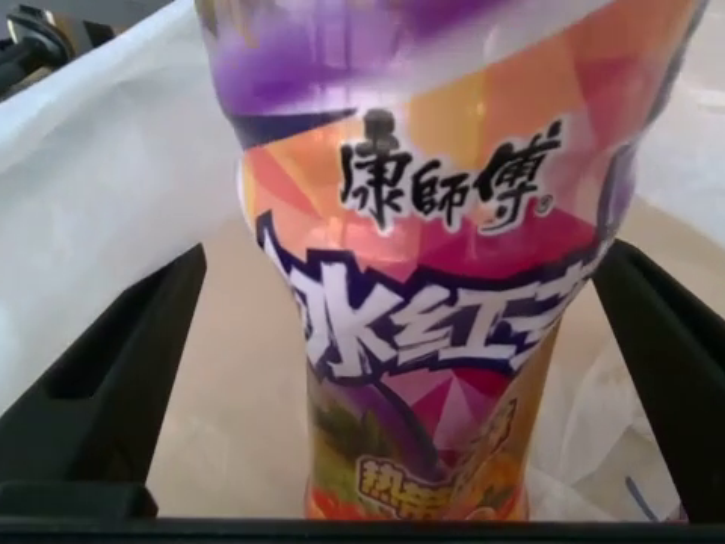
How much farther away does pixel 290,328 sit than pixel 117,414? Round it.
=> around 15 cm
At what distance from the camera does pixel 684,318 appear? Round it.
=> around 9 cm
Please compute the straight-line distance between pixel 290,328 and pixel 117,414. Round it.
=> around 15 cm
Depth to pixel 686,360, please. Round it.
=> around 9 cm
